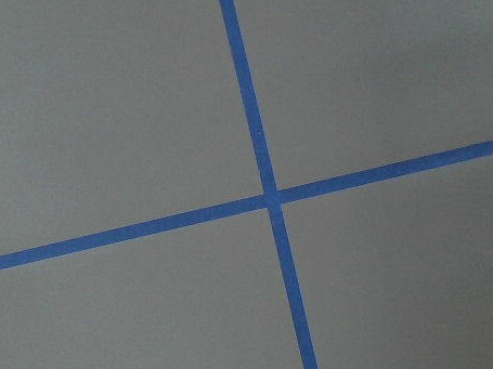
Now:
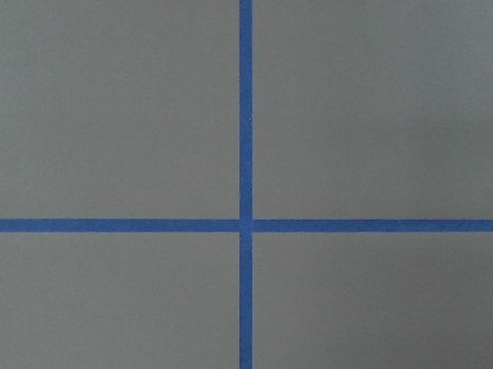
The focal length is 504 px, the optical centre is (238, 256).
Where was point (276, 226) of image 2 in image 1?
[304, 192]
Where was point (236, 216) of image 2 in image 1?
[260, 192]
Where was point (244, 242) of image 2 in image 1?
[274, 217]
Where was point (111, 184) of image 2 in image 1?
[125, 189]
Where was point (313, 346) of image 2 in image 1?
[370, 307]
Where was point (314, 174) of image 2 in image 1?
[331, 129]
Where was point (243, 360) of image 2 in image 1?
[301, 338]
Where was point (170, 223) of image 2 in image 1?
[194, 214]
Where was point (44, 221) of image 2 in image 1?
[69, 242]
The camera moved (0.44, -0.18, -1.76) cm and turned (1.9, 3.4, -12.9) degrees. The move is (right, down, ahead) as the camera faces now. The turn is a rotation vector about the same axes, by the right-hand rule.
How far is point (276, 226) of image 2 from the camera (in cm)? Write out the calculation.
In image 1: (304, 192)
Lens distortion: small
Without the rotation = (304, 192) rotated by (-1.9, -3.4, 12.9) degrees = (284, 222)
Disparity in x = 284 - 276 = 8 px, too small to triangulate
Depth ≈ 38.4 cm
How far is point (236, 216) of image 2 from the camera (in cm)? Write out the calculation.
In image 1: (260, 192)
Lens distortion: small
Without the rotation = (260, 192) rotated by (-1.9, -3.4, 12.9) degrees = (242, 212)
Disparity in x = 242 - 236 = 6 px, too small to triangulate
Depth ≈ 38.4 cm
